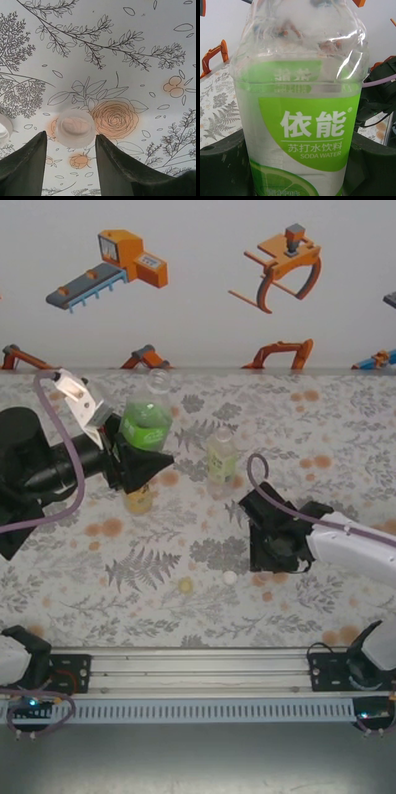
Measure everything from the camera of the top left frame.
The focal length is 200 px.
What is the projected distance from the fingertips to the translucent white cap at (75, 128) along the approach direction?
About 1.9 cm
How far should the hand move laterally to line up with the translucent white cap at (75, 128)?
Right: 0.4 cm
